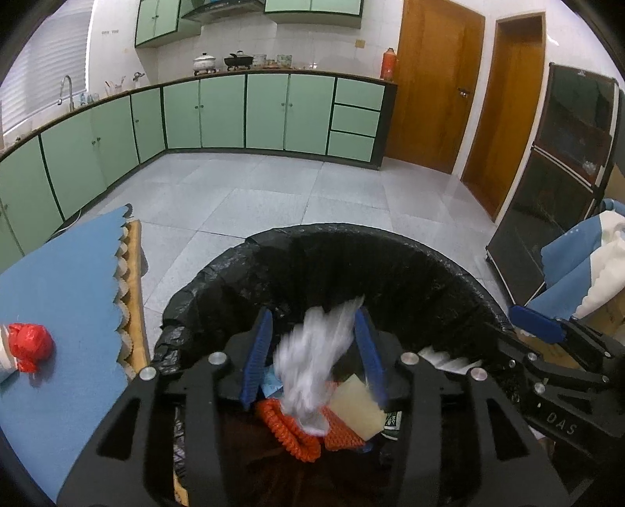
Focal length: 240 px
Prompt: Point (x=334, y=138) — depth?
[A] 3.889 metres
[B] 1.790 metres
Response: B

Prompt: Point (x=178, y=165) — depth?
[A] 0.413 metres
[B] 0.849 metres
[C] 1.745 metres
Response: C

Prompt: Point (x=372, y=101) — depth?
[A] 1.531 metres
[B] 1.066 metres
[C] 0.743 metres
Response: A

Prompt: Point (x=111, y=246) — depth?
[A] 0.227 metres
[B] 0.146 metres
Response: A

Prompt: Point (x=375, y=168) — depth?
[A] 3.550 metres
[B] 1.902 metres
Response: B

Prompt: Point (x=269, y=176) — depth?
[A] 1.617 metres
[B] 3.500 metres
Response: A

